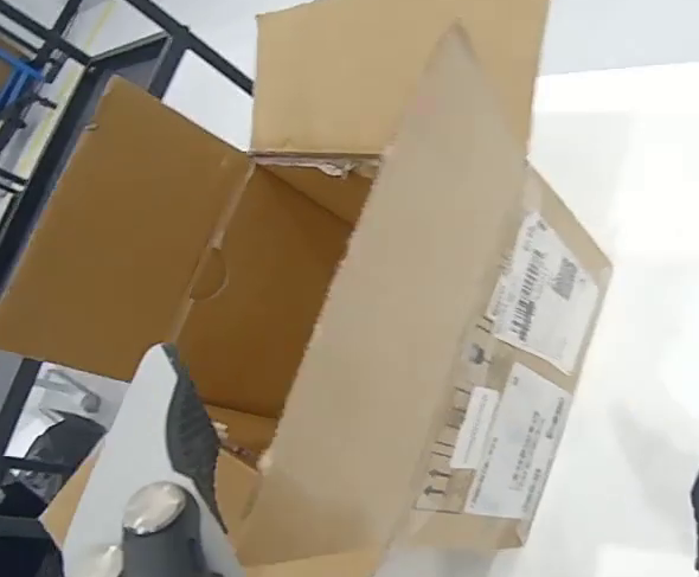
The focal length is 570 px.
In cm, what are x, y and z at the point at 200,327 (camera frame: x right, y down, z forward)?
(-12.9, 3.9, 55.5)

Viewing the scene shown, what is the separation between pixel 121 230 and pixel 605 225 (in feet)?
1.283

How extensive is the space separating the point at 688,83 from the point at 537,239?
232 millimetres

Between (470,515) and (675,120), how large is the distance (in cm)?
34.8

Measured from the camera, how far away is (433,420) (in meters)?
0.316

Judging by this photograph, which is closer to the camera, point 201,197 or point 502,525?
point 502,525

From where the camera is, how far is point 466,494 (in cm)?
35.0

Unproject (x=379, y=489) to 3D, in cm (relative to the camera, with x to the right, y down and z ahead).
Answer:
(1.4, 10.3, 29.1)

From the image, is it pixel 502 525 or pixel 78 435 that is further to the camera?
pixel 78 435

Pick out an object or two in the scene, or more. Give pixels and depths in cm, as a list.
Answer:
- box [284,255]: 59.2 cm

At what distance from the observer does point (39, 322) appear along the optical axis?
490 millimetres

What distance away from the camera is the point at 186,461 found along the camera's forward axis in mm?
104

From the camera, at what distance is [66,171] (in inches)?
19.03

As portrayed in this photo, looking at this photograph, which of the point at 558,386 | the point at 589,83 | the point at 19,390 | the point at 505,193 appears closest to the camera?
the point at 505,193

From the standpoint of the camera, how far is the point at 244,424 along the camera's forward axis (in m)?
0.548

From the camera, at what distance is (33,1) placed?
3815mm

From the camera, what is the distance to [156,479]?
0.327 ft

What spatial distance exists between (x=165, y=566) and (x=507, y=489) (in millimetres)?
346
